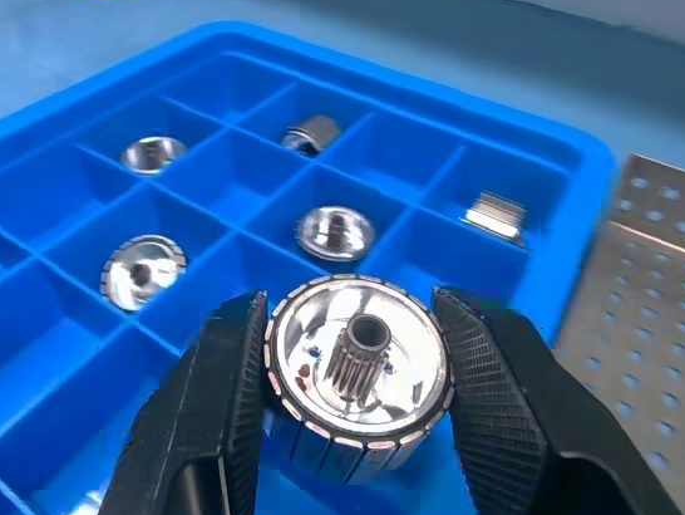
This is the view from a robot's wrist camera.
Going straight from the bright blue gridded plastic tray at (x=28, y=386) to the shiny ribbed metal roller at (x=356, y=361) covers 0.16 meters.
The shiny ribbed metal roller at (x=356, y=361) has a width of 0.03 meters.
Comparing how far the bright blue gridded plastic tray at (x=28, y=386) and the shiny ribbed metal roller at (x=356, y=361) are from the camera, the farther is the bright blue gridded plastic tray.
